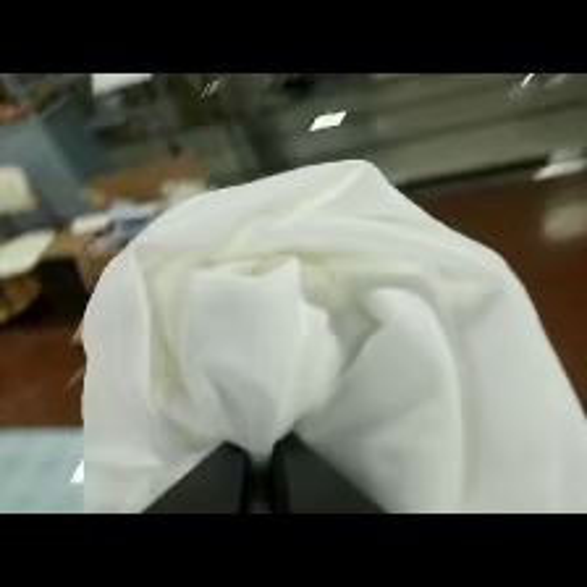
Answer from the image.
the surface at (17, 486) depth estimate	38 in.
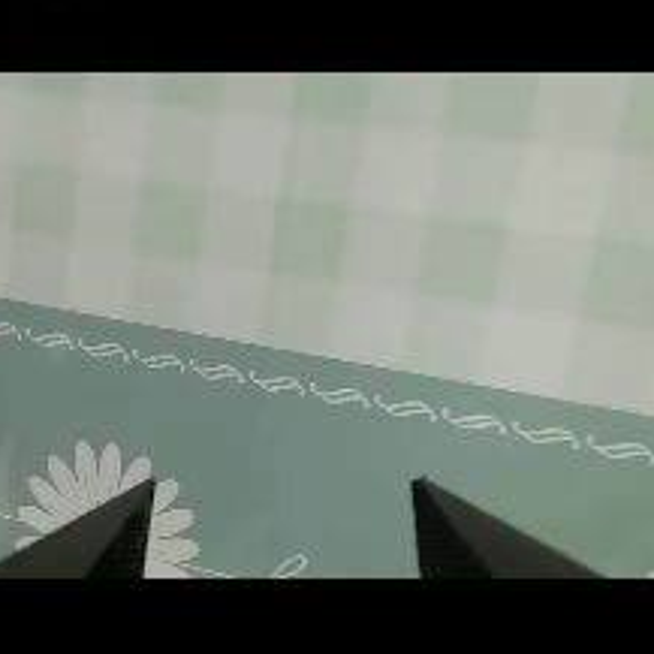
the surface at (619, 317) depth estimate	13 in.
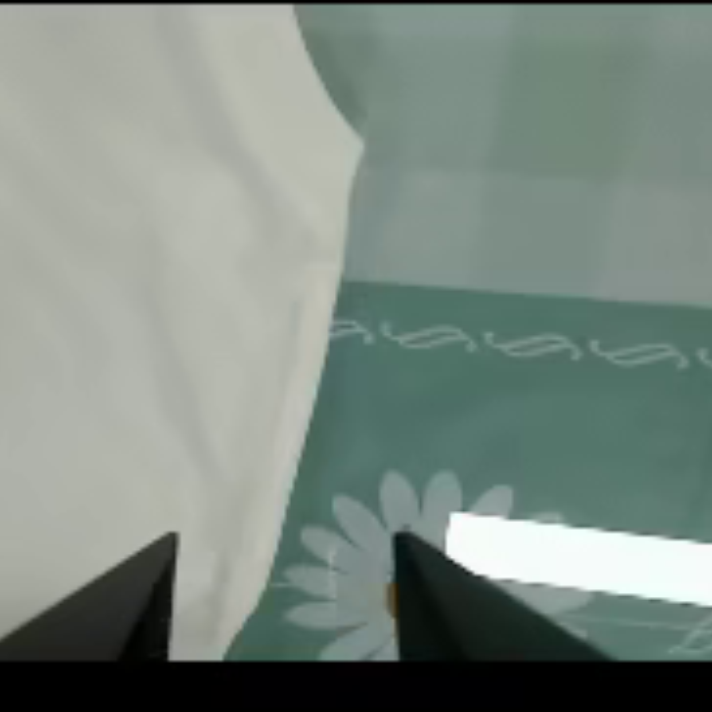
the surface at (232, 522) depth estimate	15 in.
